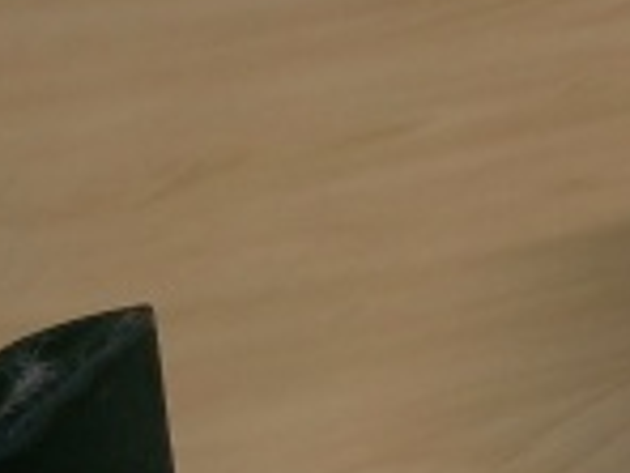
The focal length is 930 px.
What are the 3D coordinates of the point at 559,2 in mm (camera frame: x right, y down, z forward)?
(120, -116, 450)

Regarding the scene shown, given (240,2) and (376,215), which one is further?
(240,2)

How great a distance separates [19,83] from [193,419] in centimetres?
18.9

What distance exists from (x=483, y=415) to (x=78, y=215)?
0.161 meters

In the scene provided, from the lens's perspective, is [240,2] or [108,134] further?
[240,2]

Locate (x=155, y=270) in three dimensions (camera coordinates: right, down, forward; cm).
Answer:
(-5.1, 1.2, 32.7)

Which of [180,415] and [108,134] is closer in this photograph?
[180,415]

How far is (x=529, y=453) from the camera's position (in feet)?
0.857

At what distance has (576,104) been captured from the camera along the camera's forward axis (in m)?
0.387

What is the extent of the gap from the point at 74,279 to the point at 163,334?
40 mm

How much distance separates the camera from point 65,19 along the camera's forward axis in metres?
0.445

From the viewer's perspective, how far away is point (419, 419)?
0.899 ft

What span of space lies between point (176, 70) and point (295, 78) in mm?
49

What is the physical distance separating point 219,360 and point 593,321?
12.1 cm

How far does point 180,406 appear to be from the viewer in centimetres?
28.4

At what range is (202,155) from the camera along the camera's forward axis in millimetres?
370

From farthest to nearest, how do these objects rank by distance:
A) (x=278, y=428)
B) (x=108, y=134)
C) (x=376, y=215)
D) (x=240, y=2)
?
(x=240, y=2) → (x=108, y=134) → (x=376, y=215) → (x=278, y=428)

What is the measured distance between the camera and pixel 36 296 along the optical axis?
322mm

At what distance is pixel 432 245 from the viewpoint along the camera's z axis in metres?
0.328

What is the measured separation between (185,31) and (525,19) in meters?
0.153

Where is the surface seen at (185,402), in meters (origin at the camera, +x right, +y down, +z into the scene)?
(-0.037, 0.049, 0.286)

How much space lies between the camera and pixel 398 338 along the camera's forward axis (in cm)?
29.8

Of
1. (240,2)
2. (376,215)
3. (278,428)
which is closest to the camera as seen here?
(278,428)
